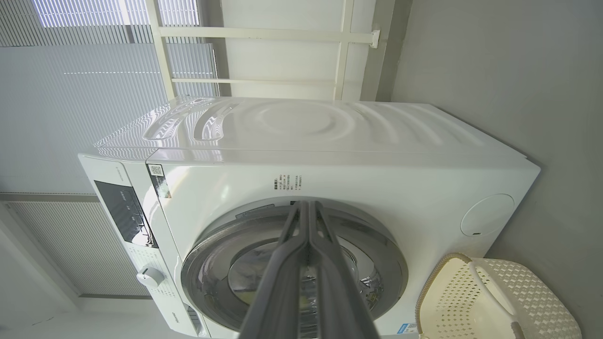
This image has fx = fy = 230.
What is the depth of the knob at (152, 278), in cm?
50.8
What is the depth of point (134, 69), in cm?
101.7
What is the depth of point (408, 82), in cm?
83.2
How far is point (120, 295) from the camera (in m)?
1.83
